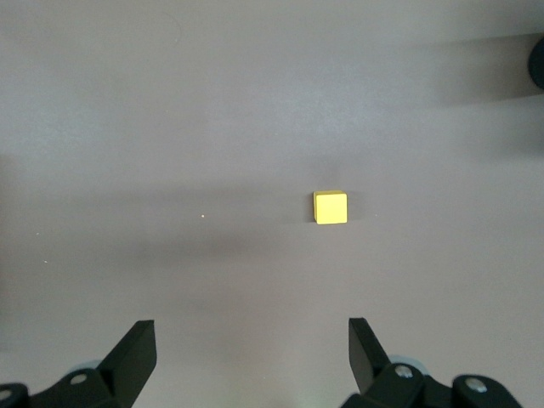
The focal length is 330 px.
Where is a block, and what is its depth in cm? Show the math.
Location: (331, 207)
Opposite edges: (313, 207), (347, 207)
Size in pixels = 347 − 313 = 34 px
Actual size ≈ 5.5 cm
Distance = focal length × actual size ÷ size in pixels = 330 × 5.5 ÷ 34 = 53.4 cm
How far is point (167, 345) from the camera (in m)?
0.640
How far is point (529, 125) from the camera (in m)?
0.549
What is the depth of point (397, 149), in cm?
56.2
